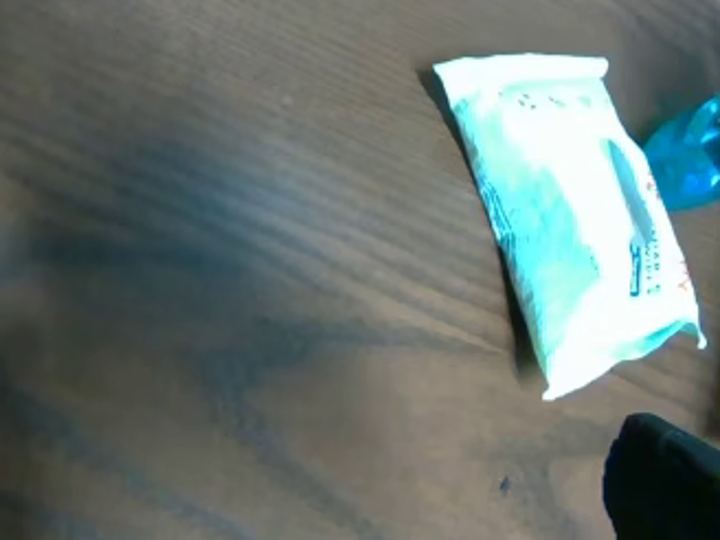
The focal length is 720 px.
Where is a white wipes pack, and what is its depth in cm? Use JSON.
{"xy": [600, 279], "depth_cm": 22.8}
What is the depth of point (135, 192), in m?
0.214
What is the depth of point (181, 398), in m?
0.199
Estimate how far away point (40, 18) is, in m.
0.221
